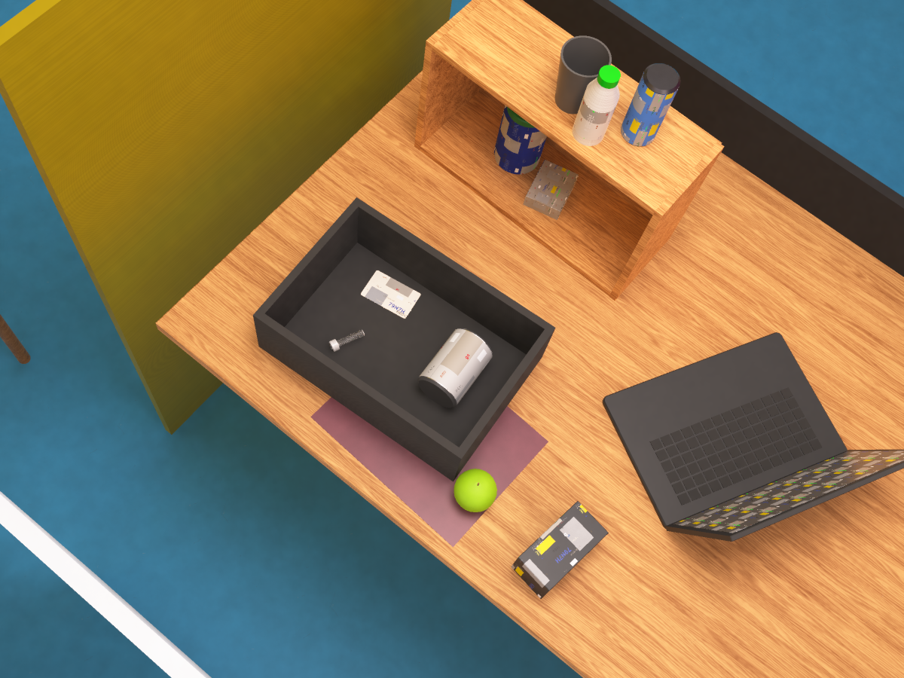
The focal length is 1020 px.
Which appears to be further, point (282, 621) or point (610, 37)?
point (282, 621)

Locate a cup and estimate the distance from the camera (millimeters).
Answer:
[581,62], 1512 millimeters

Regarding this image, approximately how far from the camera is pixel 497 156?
1792 mm

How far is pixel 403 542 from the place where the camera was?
231.3cm

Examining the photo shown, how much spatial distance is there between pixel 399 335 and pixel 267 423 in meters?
0.828

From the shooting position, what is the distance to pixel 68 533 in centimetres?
224.9

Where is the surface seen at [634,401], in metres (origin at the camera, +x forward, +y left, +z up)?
(1.656, -0.296, -0.101)

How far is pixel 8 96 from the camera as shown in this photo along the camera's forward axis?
1.210 meters

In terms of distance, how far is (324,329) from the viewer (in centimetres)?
166.2

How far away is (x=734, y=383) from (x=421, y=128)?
2.241 feet

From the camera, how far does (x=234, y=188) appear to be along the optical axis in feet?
6.027

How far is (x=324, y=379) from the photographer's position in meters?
1.569

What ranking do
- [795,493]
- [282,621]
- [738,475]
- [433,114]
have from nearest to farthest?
[795,493] < [738,475] < [433,114] < [282,621]

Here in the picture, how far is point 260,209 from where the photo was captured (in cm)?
198.3

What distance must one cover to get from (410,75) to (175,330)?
0.845 m

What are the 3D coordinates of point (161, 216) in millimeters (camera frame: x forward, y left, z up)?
(1684, 478, 202)

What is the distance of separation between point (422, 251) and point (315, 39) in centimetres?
43.1

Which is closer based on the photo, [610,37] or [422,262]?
[422,262]
